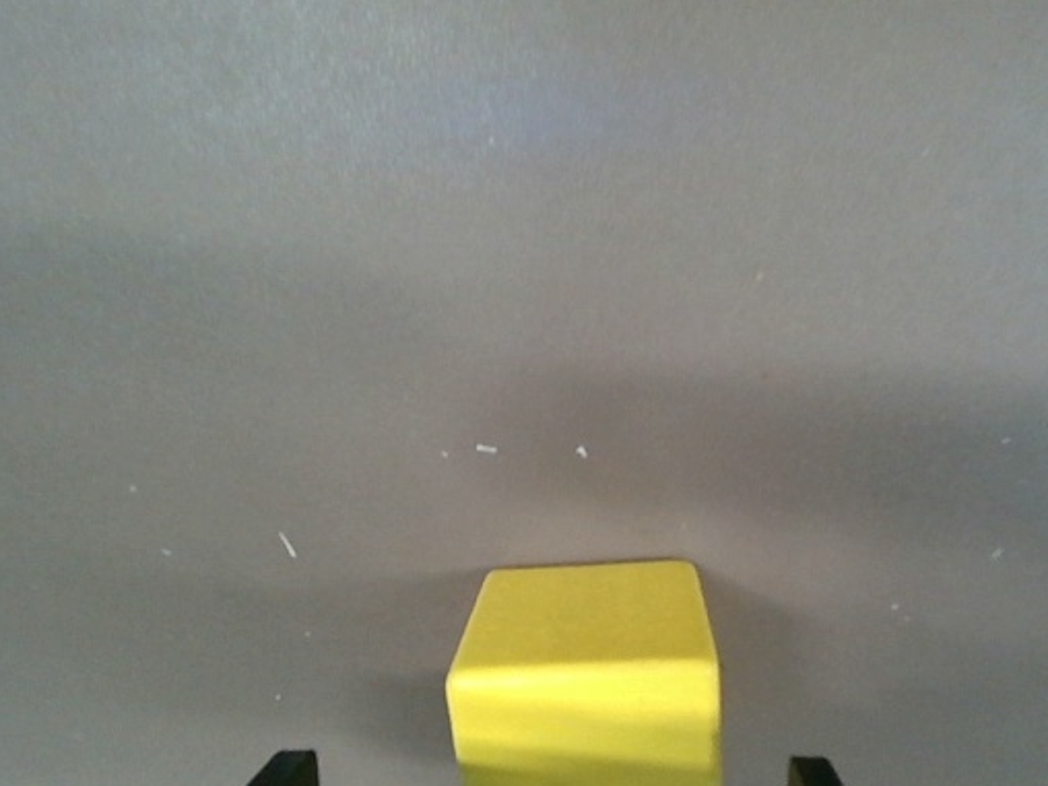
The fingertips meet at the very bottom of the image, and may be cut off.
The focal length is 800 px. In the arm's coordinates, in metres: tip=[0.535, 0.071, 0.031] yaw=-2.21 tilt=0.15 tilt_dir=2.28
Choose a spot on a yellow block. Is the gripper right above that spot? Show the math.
Yellow block: pixel (591, 741)
Spot straight below the gripper: (561, 776)
Error right in the picture ≈ 0.008 m
Error up in the picture ≈ 0.018 m
Picture right, in the arm's axes = (cos(yaw), sin(yaw)) = (cos(-2.21), sin(-2.21)) = (-0.597, -0.803)
Picture up, in the arm's axes = (-sin(yaw), cos(yaw)) = (0.803, -0.597)
Move = error right · picture right + error up · picture up = 0.008 · (-0.597, -0.803) + 0.018 · (0.803, -0.597) = (0.010, -0.017) m
New position = tip + move = (0.535, 0.071) + (0.010, -0.017) = (0.545, 0.054) m
Distance to move = √(0.010² + (-0.017)²) = 0.01972 m
Lined up (within 0.02 m)? 0.01972 < 0.02, so yes
